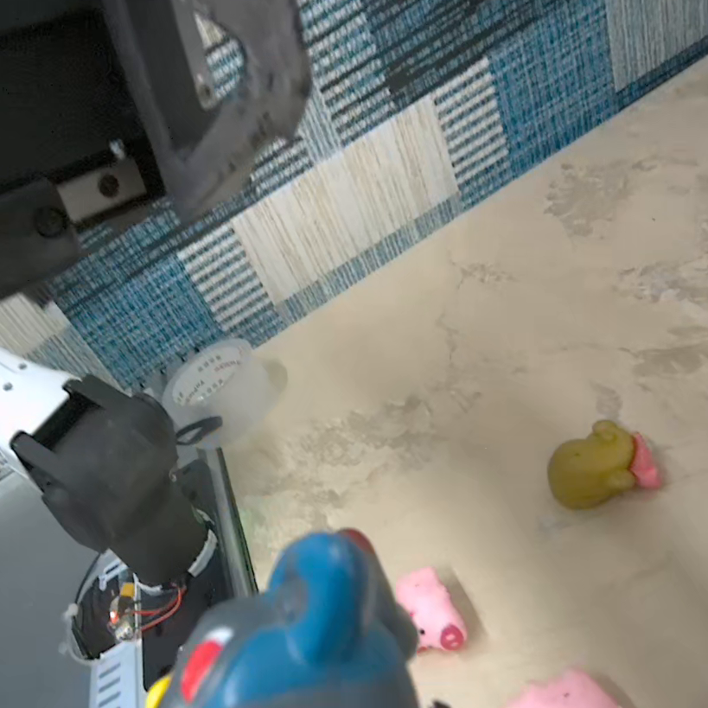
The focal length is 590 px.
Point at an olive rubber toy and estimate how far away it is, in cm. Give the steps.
Pixel: (596, 465)
Edges: (590, 432), (611, 498)
Apparent span = sqrt((611 - 590)**2 + (498 - 432)**2) = 69 px
True span ~ 3.5 cm
Distance from the camera = focal length * true span / apparent span = 590 * 3.5 / 69 = 29.9 cm
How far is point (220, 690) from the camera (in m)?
0.063
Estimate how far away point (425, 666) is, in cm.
31.0
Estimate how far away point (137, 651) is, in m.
0.413
